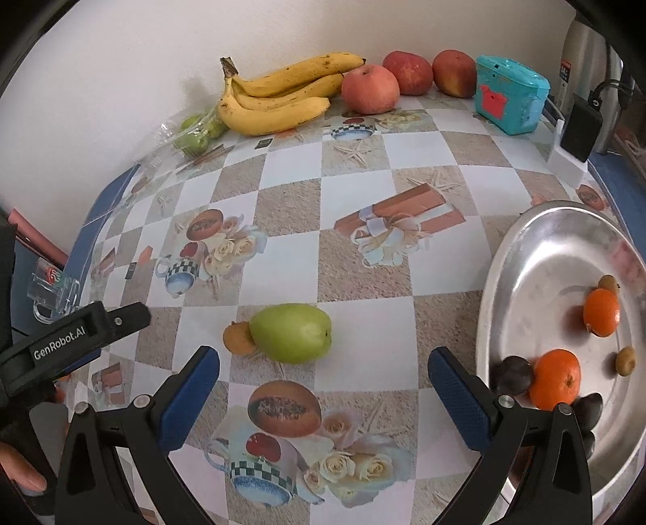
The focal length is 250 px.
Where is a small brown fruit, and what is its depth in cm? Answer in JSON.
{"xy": [238, 338], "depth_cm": 15.4}
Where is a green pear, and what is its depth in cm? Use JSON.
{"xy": [292, 333], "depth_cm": 13.4}
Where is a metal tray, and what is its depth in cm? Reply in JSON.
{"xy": [525, 259], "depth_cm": 13.3}
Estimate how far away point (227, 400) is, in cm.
16.0
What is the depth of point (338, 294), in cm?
17.3
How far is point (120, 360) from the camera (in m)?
0.203
